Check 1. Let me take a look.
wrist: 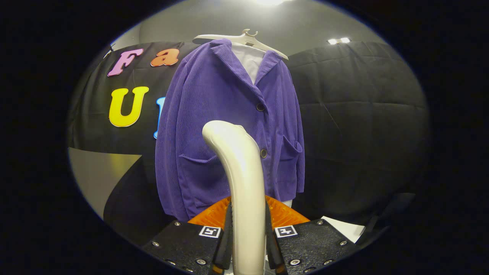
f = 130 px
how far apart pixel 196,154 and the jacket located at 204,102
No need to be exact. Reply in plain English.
Pixel 196,154 and the jacket located at 204,102 sit about 12cm from each other.
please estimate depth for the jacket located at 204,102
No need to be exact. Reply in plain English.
The distance between the camera and the jacket located at 204,102 comes out to 22cm.
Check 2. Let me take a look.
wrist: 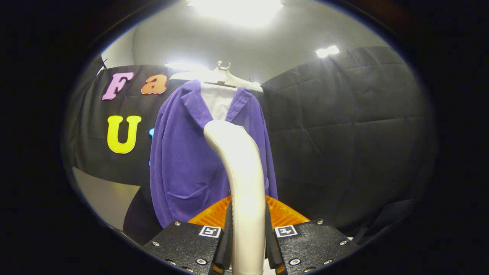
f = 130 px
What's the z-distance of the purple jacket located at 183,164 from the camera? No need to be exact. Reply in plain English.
The purple jacket located at 183,164 appears at a camera distance of 29cm.
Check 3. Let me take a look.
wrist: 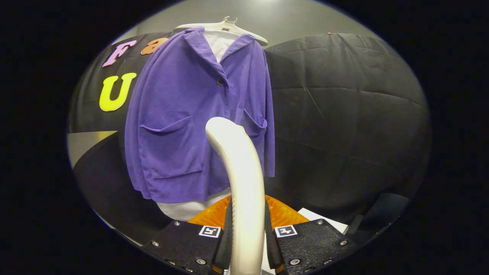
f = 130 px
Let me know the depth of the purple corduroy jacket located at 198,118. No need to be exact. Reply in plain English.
The purple corduroy jacket located at 198,118 lies at roughly 25cm from the camera.
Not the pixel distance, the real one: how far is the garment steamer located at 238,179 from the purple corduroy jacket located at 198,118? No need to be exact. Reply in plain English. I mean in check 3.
A string stretched from the garment steamer located at 238,179 to the purple corduroy jacket located at 198,118 would measure 20cm.
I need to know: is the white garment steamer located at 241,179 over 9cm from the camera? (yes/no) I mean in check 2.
yes
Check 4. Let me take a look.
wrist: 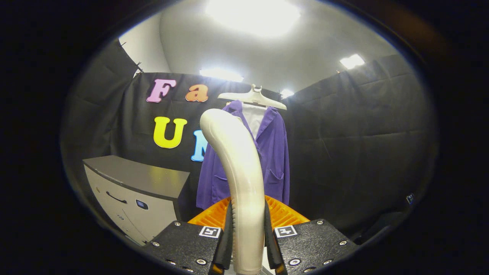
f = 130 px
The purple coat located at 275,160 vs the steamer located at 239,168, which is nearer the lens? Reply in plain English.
Looking at the purple coat located at 275,160 and the steamer located at 239,168, what sits nearer the lens is the steamer.
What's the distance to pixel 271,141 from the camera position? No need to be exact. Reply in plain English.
Relative to the camera, pixel 271,141 sits at a depth of 58cm.
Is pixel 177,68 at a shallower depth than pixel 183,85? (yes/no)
no
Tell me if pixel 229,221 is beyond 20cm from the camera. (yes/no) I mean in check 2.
no
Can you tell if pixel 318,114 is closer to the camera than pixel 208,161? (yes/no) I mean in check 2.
no
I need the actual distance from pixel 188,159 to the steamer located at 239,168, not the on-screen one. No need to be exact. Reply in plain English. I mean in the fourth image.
As the crow flies, pixel 188,159 to the steamer located at 239,168 is 100cm.
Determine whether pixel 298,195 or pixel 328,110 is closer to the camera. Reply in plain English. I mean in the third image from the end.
In the depth comparison of pixel 298,195 and pixel 328,110, the closer one is pixel 328,110.
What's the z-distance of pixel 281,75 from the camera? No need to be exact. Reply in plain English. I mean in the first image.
The estimated depth of pixel 281,75 from the camera is 33cm.
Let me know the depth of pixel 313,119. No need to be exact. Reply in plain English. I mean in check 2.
In camera coordinates, pixel 313,119 has a depth of 68cm.
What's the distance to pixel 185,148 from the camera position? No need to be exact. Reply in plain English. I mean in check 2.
Relative to the camera, pixel 185,148 sits at a depth of 30cm.
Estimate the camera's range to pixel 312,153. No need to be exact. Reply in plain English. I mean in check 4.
The camera is separated from pixel 312,153 by 87cm.
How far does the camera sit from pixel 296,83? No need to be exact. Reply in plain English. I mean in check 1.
The image puts pixel 296,83 at a depth of 81cm.
